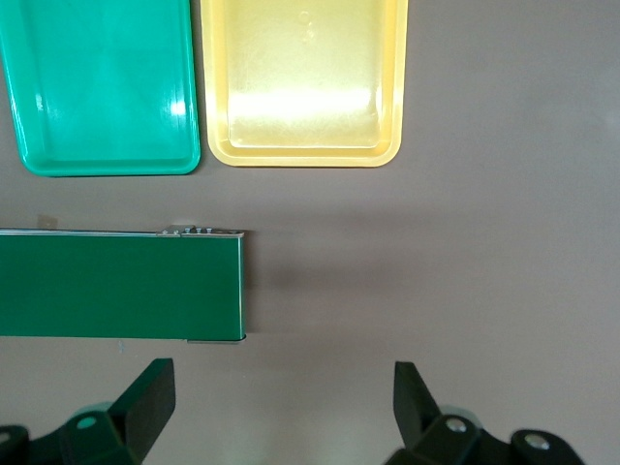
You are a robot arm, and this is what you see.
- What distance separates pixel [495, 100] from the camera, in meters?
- That's 0.526 m.
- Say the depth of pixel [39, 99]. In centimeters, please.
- Close to 52.5 cm.
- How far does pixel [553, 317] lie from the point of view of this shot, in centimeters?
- I'd estimate 59.7 cm.
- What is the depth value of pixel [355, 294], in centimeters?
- 58.8 cm, roughly.
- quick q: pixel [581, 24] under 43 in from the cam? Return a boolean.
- True
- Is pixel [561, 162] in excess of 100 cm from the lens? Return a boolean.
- False
